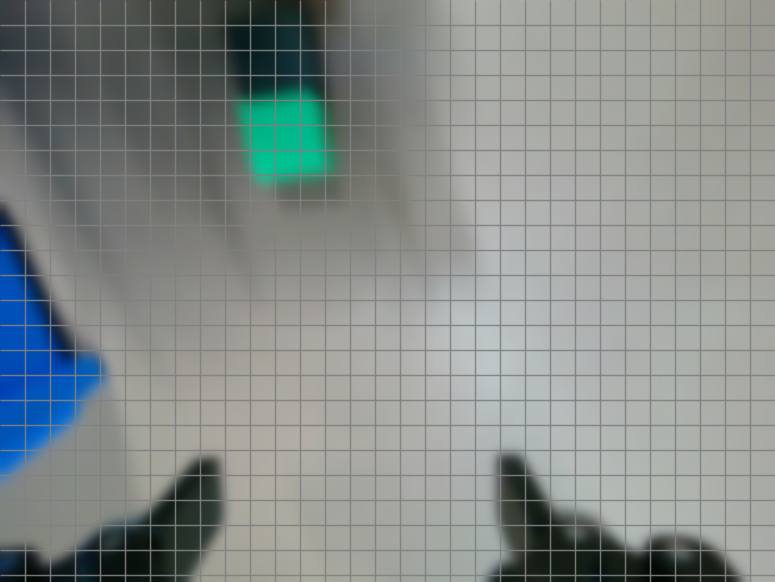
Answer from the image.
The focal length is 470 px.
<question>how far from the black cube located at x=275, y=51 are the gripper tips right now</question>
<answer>roughly 17.2 centimetres</answer>
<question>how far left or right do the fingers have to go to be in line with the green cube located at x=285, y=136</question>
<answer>left by 3.4 centimetres</answer>
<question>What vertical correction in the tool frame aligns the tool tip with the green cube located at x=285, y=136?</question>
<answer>up by 12.2 centimetres</answer>
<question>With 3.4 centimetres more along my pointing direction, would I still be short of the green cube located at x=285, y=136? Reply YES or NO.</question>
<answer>YES</answer>
